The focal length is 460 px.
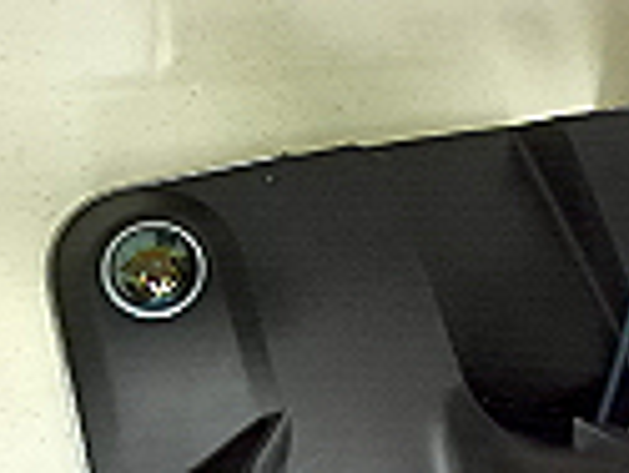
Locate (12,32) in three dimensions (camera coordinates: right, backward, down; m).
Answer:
(-0.338, -0.544, -0.230)

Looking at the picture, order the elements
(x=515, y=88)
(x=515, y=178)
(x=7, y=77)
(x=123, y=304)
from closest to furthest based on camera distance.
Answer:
(x=123, y=304), (x=515, y=178), (x=7, y=77), (x=515, y=88)

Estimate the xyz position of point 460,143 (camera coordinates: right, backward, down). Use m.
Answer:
(0.138, -0.421, -0.088)

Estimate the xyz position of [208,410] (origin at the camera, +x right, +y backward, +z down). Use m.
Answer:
(-0.060, -0.267, 0.099)

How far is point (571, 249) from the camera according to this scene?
40.9 centimetres

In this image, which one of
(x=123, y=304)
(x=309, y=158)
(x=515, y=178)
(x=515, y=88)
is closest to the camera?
(x=123, y=304)

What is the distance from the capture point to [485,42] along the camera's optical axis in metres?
0.757

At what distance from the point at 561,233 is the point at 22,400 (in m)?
0.562

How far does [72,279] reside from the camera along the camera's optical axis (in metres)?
0.260

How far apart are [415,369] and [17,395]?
1.393 feet

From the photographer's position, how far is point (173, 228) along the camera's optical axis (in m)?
0.272

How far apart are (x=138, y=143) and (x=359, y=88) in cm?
31.3

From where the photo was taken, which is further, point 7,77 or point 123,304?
point 7,77

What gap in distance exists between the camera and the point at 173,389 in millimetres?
264

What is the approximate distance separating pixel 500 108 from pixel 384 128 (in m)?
0.228

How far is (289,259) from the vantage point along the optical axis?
11.69 inches

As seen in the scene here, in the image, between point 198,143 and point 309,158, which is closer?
point 309,158

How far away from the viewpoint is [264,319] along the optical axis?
284mm

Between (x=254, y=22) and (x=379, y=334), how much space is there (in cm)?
50.6

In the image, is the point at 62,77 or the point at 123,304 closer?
the point at 123,304

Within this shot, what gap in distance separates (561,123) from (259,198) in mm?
302

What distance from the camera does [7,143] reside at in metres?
0.525

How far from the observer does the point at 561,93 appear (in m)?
0.794
